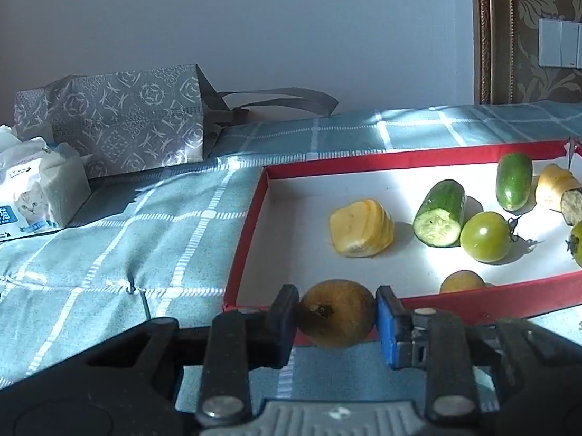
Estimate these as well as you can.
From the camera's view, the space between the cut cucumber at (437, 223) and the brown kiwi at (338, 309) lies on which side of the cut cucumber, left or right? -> left
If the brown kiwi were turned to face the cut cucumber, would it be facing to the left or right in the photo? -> right
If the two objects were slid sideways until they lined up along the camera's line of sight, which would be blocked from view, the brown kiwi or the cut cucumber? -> the cut cucumber
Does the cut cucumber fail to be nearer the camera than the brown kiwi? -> yes
